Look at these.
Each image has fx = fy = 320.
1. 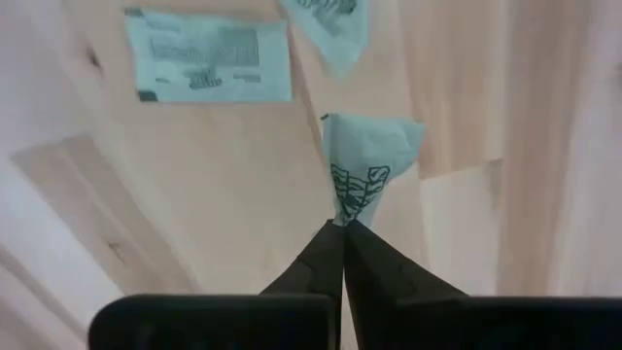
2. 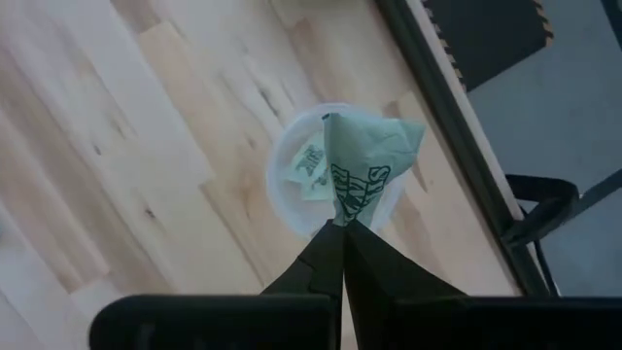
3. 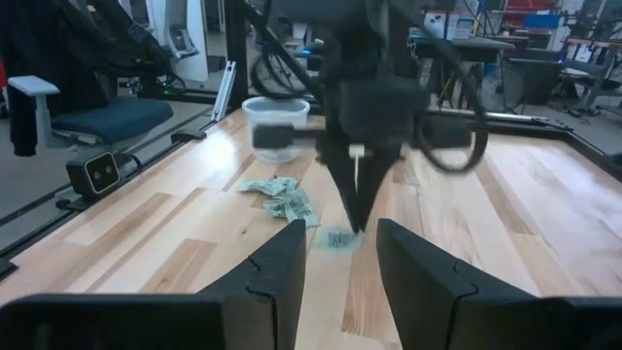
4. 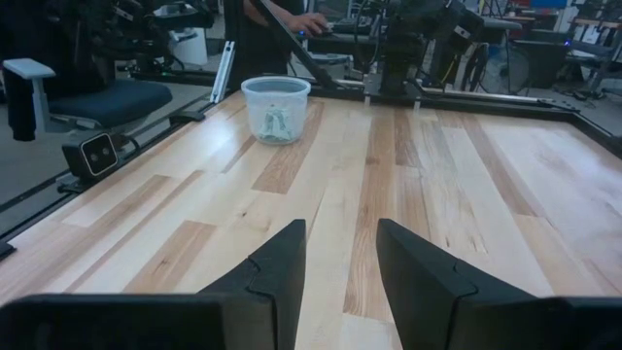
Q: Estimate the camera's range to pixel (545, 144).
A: 538 millimeters.
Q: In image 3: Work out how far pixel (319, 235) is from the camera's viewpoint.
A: 344 millimeters.
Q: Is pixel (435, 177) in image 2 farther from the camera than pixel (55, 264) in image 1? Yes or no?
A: Yes.
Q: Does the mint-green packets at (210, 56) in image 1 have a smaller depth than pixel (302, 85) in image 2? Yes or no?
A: Yes.
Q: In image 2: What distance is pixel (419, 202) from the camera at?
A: 335 millimeters.
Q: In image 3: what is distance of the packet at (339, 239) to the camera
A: 340 millimeters.
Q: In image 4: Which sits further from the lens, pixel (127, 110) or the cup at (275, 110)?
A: Pixel (127, 110).
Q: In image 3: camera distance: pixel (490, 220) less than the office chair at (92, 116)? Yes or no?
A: Yes.
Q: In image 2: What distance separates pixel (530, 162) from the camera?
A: 1369 millimeters.
